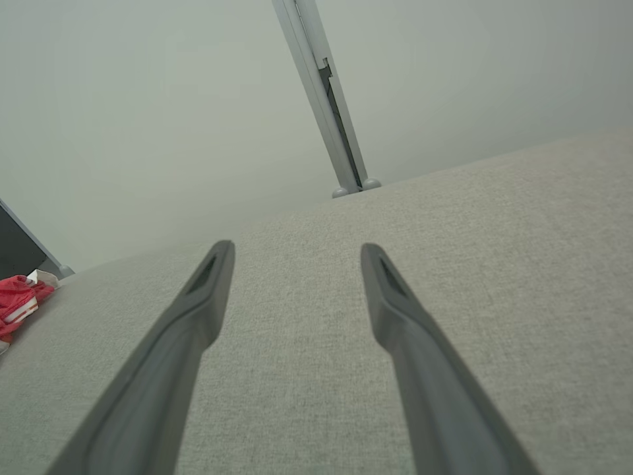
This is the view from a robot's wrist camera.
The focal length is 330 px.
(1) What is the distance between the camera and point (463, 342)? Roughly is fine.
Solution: about 196 millimeters
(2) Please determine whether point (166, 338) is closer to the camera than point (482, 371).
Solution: yep
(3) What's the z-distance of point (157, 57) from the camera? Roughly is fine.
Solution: about 601 millimeters
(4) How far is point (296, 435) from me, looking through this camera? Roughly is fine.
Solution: about 186 millimeters
